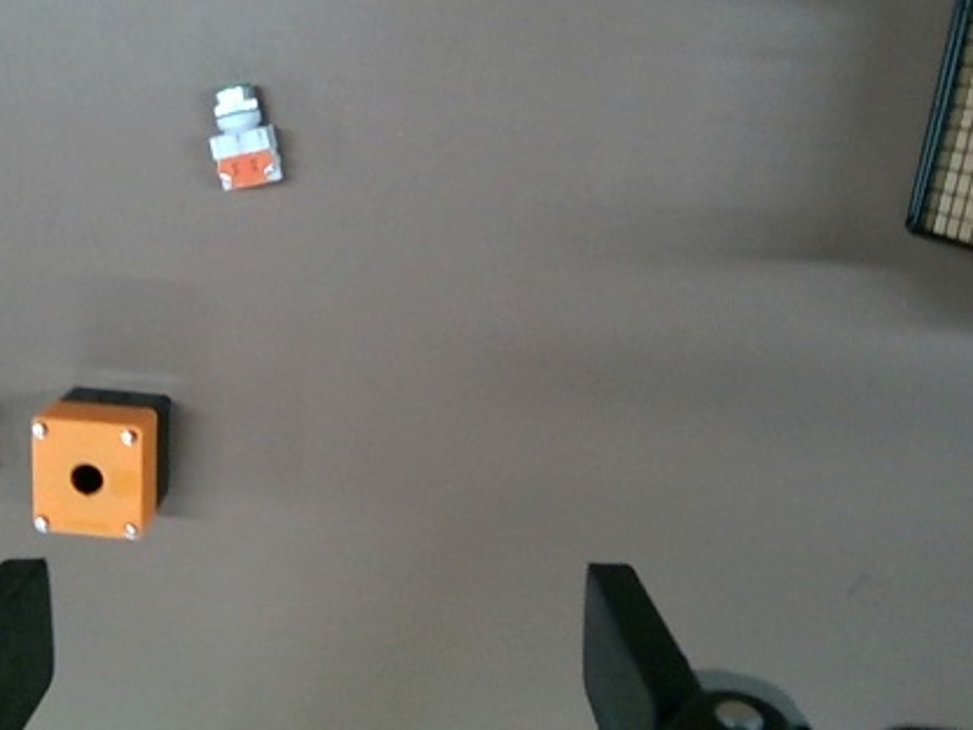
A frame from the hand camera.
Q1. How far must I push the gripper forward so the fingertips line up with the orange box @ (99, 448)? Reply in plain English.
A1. Only counting the approach direction, the orange box @ (99, 448) is forward of the fingertip plane by 40.0cm.

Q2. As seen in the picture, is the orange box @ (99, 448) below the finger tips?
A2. No.

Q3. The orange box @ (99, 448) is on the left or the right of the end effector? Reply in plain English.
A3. To bring the tool in line with the orange box @ (99, 448), nudge it left.

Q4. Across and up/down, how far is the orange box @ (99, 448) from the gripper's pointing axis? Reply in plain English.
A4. To line the gripper up with the orange box @ (99, 448) in its own frame, it should move 16.4cm to the left and 8.4cm down.

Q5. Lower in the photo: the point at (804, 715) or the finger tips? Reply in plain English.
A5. The point at (804, 715) is lower in the photo.

